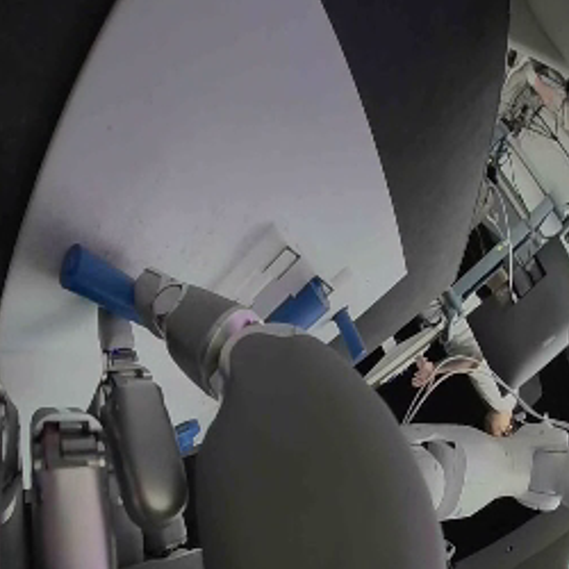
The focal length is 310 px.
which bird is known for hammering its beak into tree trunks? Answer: woodpecker
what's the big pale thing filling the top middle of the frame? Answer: It looks like a smooth, light-coloured tabletop.
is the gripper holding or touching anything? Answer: a blue cylindrical piece
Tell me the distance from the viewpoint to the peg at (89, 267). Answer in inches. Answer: Approximately 3.7 inches.
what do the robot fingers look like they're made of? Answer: grey plastic or metal
